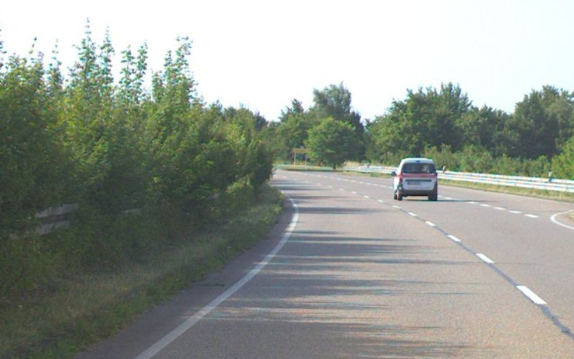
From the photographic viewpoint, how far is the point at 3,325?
19.8 metres

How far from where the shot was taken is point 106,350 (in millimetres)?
19944

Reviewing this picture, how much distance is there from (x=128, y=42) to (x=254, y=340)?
12966 mm

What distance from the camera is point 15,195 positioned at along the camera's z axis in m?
19.3

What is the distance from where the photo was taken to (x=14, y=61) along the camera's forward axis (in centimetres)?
2123

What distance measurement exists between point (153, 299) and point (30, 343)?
20.4 ft

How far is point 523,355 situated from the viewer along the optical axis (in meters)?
19.7

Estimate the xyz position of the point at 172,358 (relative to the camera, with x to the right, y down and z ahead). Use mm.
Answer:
(-909, 1410, 19293)

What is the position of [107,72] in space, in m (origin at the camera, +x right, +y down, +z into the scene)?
(-2.27, -1.34, 30.82)

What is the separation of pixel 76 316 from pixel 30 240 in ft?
4.53

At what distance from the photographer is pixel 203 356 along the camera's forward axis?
765 inches

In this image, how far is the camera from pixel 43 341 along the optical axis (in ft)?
59.3

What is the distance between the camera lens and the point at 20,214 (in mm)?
19623

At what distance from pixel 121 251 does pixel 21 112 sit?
412 inches

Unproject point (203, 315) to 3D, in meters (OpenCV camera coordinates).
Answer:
(-0.84, 1.37, 24.66)

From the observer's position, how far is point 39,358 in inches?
676

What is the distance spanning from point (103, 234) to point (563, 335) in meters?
8.18
